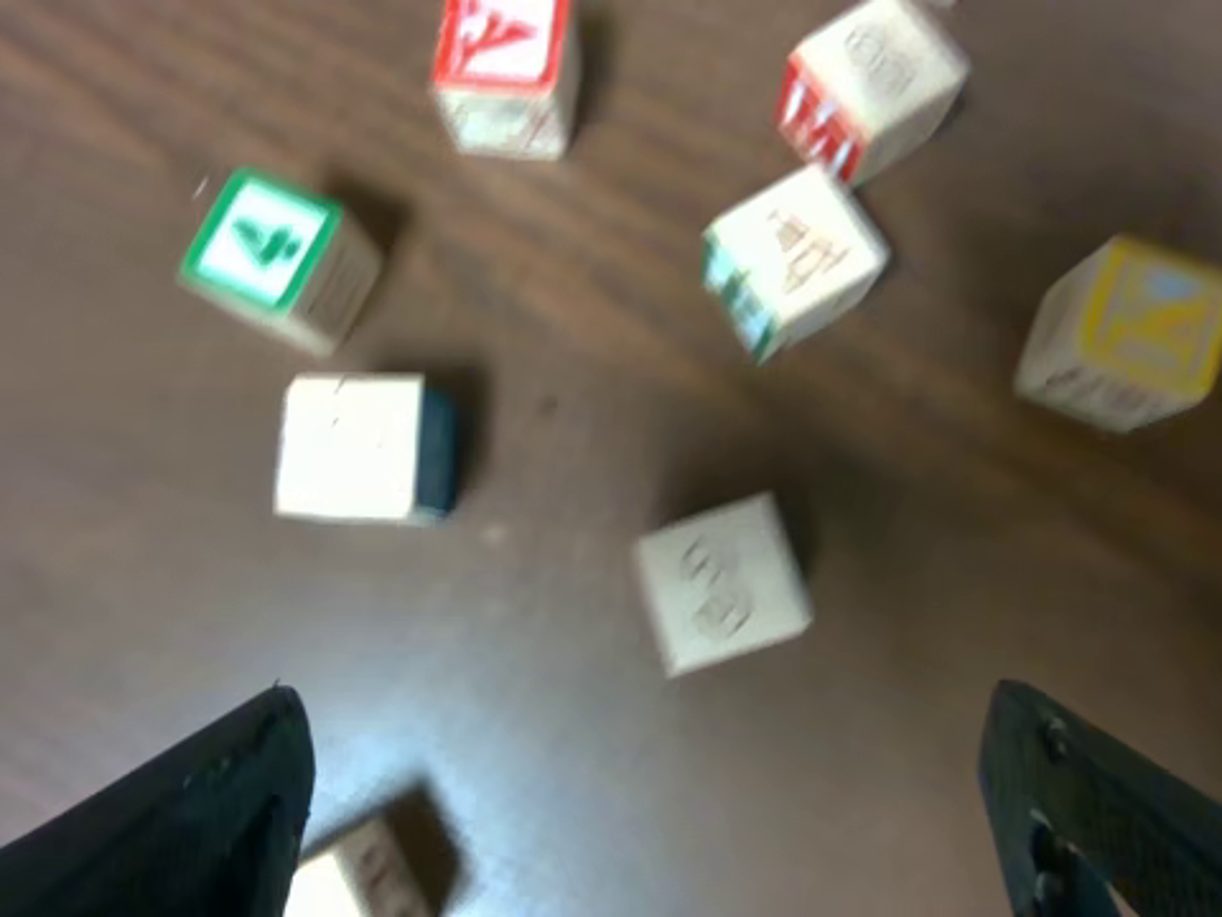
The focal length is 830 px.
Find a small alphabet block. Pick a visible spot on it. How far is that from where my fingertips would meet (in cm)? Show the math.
Where the fingertips would meet: pixel (629, 758), depth ≈ 9.5 cm
Small alphabet block: pixel (1134, 319), depth ≈ 18.0 cm
Forward = object depth − fingertip depth = 18.0 − 9.5 = 8.5 cm
Right of the fingertips ≈ 11.1 cm
Down from the fingertips ≈ -6.5 cm
Distance = √(forward² + right² + down²) = √(8.5² + 11.1² + (-6.5)²) = 15.4 cm
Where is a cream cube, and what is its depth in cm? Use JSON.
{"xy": [795, 245], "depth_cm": 18.5}
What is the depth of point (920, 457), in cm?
20.8
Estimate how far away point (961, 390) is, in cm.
21.1
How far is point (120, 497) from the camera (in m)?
0.21
